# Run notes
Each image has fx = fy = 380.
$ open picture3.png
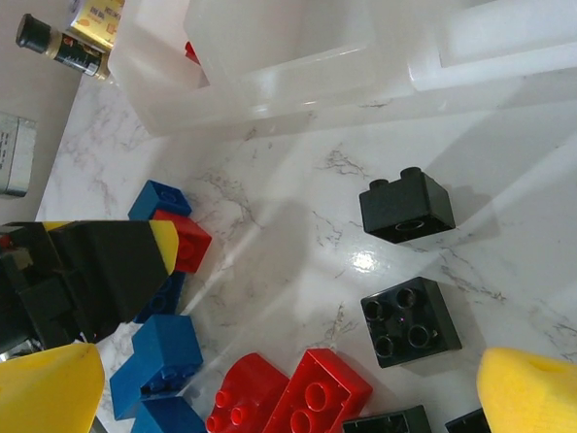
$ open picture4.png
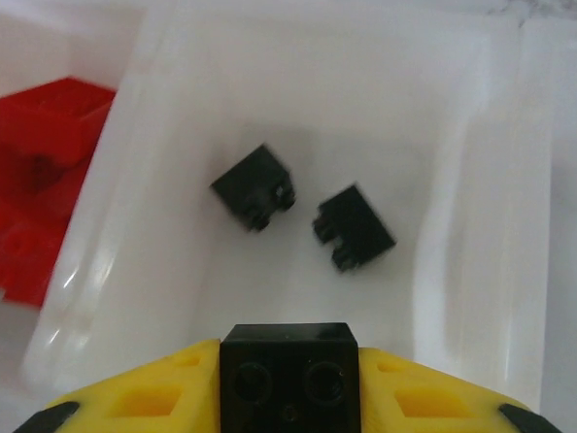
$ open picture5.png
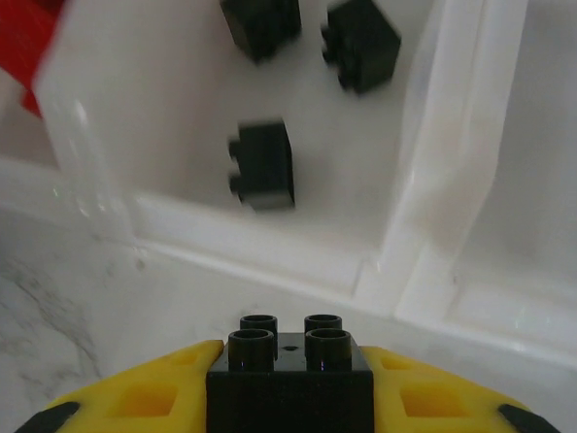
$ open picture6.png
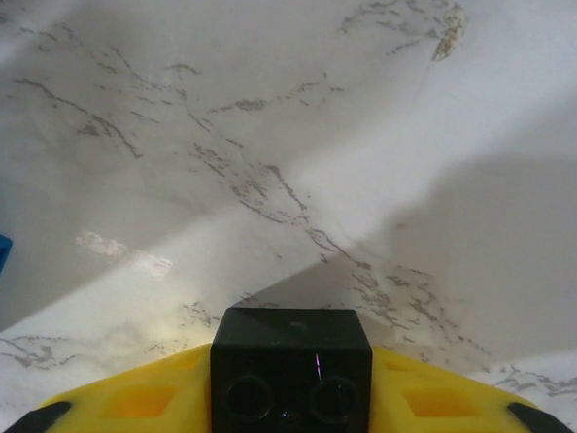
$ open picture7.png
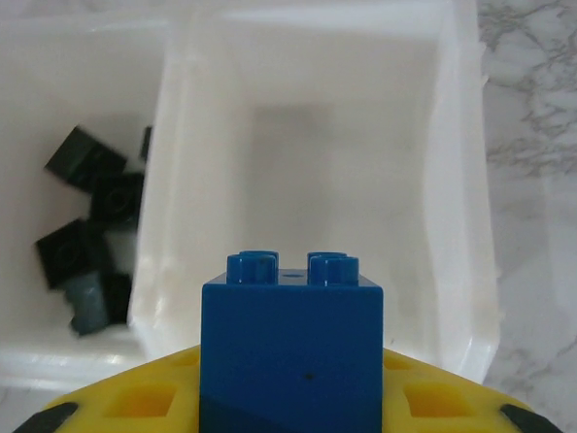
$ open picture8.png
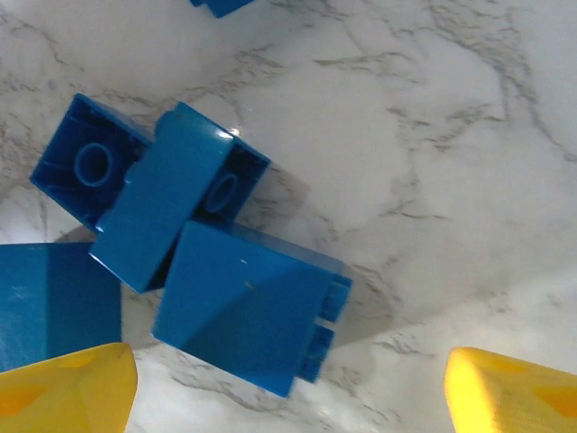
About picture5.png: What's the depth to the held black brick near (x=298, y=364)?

It's roughly 7.4 centimeters from the lens.

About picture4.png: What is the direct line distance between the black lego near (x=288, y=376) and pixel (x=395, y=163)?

Roughly 13.9 centimeters in a straight line.

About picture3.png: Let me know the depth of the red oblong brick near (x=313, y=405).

I'd estimate 18.0 centimeters.

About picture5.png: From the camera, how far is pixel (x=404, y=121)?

That's 18.4 centimeters.

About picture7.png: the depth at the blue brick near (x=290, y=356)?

It's roughly 6.5 centimeters from the lens.

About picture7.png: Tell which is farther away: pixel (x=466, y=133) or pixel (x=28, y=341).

Pixel (x=28, y=341) lies farther out.

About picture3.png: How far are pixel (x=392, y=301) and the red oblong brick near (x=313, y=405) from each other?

It's about 6.3 centimeters.

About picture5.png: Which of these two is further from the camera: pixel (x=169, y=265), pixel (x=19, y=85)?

It would be pixel (x=19, y=85).

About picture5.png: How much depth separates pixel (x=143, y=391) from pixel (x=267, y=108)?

Pixel (x=267, y=108) is farther by 12.7 centimeters.

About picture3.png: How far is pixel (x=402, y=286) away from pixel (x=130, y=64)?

I'd say 27.7 centimeters.

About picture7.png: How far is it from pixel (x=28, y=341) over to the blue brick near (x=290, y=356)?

My estimate is 19.4 centimeters.

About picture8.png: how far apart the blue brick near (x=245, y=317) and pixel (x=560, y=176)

It's about 9.3 centimeters.

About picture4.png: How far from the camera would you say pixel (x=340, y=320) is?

It's about 17.9 centimeters away.

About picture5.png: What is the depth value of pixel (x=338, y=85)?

Approximately 19.3 centimeters.

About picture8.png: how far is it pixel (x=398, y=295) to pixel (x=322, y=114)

Roughly 6.0 centimeters.

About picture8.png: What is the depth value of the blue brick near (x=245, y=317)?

Roughly 9.2 centimeters.

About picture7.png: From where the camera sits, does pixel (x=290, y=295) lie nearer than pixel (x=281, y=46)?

Yes.

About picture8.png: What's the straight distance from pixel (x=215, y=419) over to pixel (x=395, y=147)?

They're about 10.5 centimeters apart.

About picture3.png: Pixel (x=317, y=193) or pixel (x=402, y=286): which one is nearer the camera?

It's pixel (x=402, y=286).

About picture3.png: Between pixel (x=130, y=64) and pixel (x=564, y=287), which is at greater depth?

Pixel (x=130, y=64).

